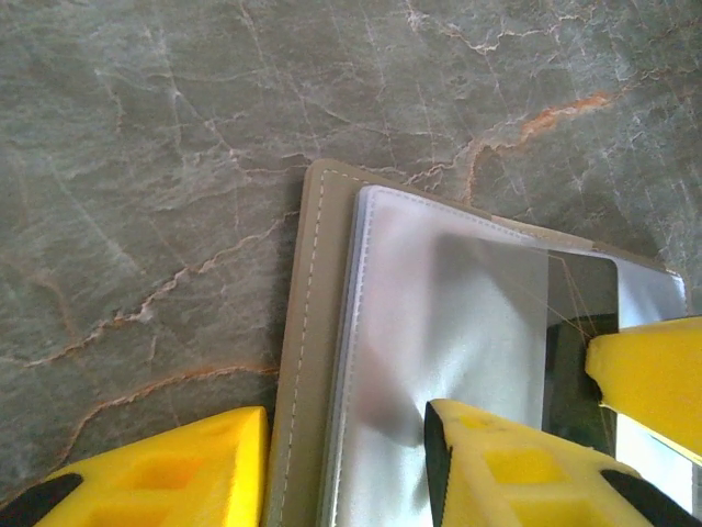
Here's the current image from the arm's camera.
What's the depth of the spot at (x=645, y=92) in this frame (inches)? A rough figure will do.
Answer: 7 in, roughly.
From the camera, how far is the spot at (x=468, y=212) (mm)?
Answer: 121 mm from the camera.
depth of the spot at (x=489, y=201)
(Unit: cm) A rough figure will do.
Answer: Its depth is about 13 cm.
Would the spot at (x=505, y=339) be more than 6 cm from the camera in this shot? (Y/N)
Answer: Y
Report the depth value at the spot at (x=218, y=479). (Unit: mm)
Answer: Roughly 62 mm from the viewpoint.
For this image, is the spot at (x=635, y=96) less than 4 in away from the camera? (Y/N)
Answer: N
